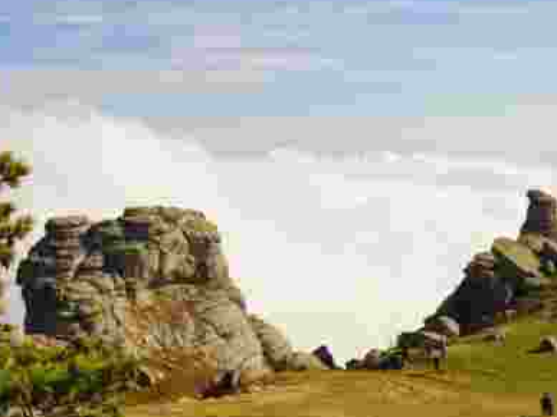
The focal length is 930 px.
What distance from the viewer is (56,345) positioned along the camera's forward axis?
549 inches

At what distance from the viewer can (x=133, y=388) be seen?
13185 millimetres

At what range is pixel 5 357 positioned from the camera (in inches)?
506

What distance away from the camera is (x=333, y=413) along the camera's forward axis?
78837 millimetres

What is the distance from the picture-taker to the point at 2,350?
1309cm

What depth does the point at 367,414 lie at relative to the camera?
258 feet
